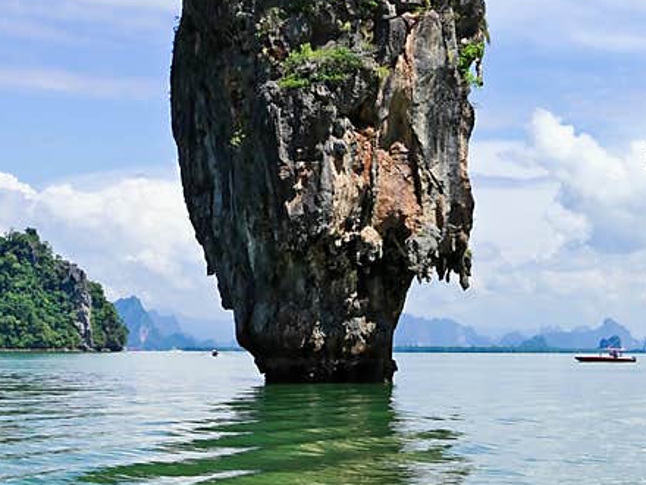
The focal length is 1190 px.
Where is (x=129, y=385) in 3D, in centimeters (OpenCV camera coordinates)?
(-645, 477, 4087)

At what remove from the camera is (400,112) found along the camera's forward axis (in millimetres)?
31570

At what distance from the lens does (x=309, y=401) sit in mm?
25386

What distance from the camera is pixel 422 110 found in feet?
104

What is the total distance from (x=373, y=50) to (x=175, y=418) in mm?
12210

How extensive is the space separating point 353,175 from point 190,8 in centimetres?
794

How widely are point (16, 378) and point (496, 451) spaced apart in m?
31.9

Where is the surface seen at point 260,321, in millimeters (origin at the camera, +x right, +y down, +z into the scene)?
(-1690, 2125, 32917)

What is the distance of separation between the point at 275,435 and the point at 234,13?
647 inches

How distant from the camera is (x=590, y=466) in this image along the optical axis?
592 inches

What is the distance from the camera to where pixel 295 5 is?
31604mm

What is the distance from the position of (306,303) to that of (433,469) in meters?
17.5

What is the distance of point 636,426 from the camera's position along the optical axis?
21.7 meters

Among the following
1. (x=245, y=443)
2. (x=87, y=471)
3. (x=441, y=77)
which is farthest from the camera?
(x=441, y=77)

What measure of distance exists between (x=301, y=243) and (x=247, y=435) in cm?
1236

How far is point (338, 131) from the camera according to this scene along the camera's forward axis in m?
30.4

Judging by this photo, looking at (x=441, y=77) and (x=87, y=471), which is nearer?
(x=87, y=471)

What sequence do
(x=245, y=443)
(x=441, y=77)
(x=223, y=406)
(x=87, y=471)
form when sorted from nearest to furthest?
(x=87, y=471) < (x=245, y=443) < (x=223, y=406) < (x=441, y=77)

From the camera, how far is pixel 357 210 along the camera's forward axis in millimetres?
30965

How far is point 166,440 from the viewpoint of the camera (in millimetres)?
18424

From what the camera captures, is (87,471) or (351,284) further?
(351,284)

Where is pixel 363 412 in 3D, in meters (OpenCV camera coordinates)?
(0.77, 3.19, 22.83)

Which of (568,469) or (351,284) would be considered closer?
(568,469)
